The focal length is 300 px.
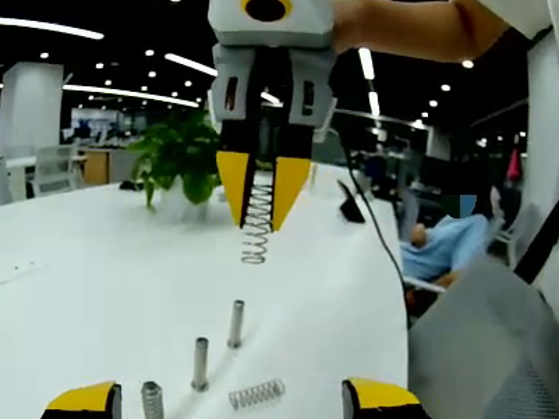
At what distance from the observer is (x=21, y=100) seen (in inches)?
134.96

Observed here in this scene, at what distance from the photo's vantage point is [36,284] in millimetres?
331

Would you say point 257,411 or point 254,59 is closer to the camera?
point 254,59

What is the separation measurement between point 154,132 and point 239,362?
667mm

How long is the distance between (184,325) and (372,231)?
0.76m

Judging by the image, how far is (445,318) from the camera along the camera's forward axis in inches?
13.44

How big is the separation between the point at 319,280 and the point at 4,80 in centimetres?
615.5

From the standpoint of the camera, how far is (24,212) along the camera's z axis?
65.3 cm

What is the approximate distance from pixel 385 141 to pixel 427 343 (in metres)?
5.38

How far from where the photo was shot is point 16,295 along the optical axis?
0.29 meters

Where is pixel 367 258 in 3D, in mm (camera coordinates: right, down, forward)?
(215, 112, 689)

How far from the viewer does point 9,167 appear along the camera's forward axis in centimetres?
177.0

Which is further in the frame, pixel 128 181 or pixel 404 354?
pixel 128 181

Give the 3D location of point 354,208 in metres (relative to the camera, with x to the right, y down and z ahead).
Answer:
(0.275, -0.010, 1.056)

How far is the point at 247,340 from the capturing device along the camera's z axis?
32.6cm

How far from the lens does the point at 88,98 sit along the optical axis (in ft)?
15.96

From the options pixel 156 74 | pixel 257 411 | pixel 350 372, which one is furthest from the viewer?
pixel 156 74

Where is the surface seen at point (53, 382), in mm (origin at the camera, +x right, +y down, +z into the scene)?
(-211, 162, 183)

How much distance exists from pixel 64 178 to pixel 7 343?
295.3cm

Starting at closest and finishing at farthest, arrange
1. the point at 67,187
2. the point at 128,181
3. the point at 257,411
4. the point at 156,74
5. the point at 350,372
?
the point at 257,411
the point at 350,372
the point at 128,181
the point at 67,187
the point at 156,74

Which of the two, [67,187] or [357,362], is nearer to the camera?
[357,362]

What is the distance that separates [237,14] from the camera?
153 mm

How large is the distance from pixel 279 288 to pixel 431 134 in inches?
223.16
